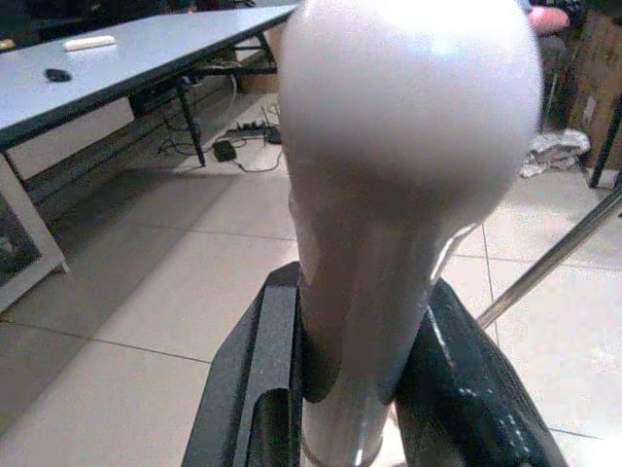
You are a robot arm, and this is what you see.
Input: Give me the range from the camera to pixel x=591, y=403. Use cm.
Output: 77.1 cm
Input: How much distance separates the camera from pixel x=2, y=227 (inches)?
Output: 41.3 in
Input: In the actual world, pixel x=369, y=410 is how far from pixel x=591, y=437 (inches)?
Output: 35.0 in
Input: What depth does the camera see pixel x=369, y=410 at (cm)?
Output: 7.4 cm
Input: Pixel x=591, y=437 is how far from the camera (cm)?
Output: 72.6 cm
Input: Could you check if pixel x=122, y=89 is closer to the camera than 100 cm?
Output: yes
